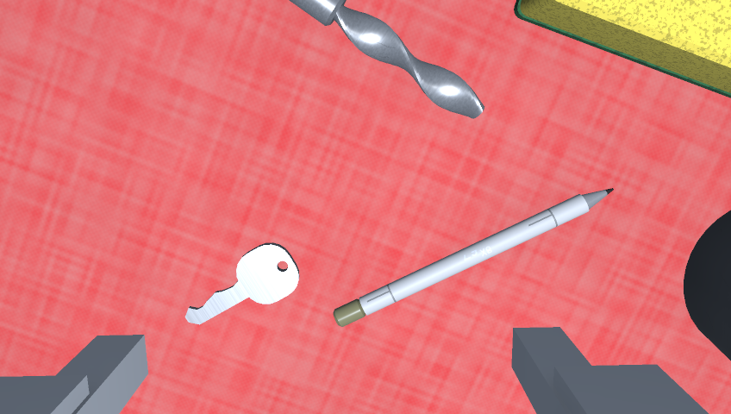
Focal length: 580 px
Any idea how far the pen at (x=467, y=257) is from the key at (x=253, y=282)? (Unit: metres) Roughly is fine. 0.08 metres.
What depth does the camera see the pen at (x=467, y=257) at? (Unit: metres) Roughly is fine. 0.20 metres.
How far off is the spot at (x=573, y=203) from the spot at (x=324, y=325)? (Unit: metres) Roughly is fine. 0.10 metres.
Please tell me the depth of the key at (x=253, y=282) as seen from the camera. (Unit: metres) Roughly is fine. 0.21 metres.
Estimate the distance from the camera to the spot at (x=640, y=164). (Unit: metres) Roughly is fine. 0.21 metres.
